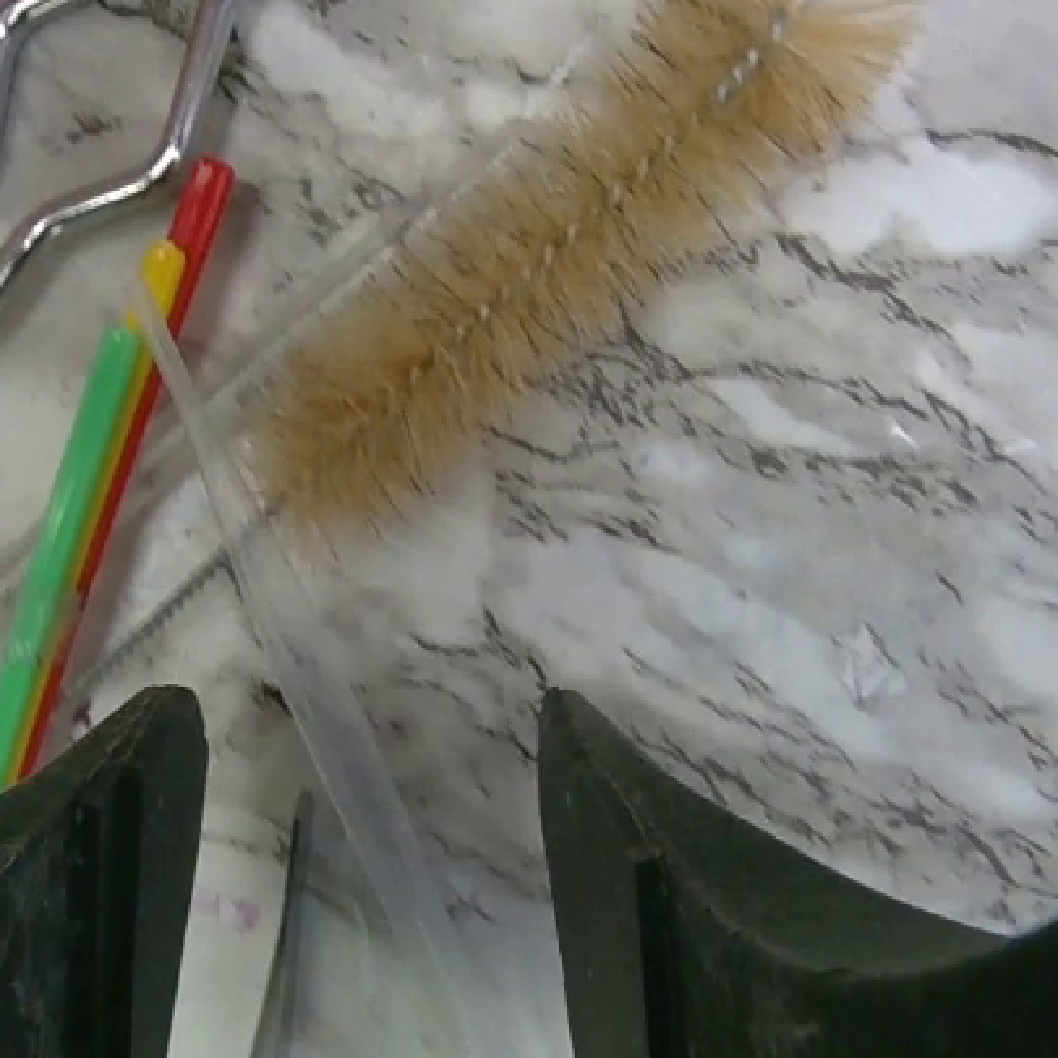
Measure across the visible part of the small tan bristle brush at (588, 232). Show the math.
Physical size ≈ 2.6 cm
Opposite edges: (507, 151), (645, 290)
Apparent size = √((645 − 507)² + (290 − 151)²) = 196 px
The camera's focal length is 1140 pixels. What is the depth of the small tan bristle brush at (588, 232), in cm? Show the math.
Distance = focal length × physical size / apparent size = 1140 × 2.6 / 196 = 15.1 cm
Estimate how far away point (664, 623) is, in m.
0.159
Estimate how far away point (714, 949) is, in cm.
6.6
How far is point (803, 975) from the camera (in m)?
0.049
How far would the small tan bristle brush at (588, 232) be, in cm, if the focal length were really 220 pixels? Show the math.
Distance = focal length × physical size / apparent size = 220 × 2.6 / 196 = 2.9 cm
